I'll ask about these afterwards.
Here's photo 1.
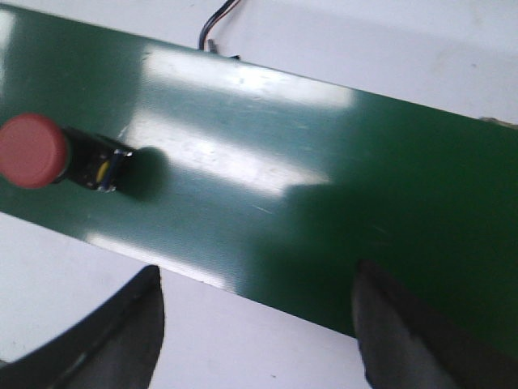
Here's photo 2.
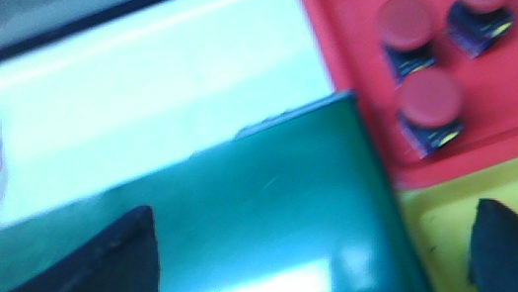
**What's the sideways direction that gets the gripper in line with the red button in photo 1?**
left

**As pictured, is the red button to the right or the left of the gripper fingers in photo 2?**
right

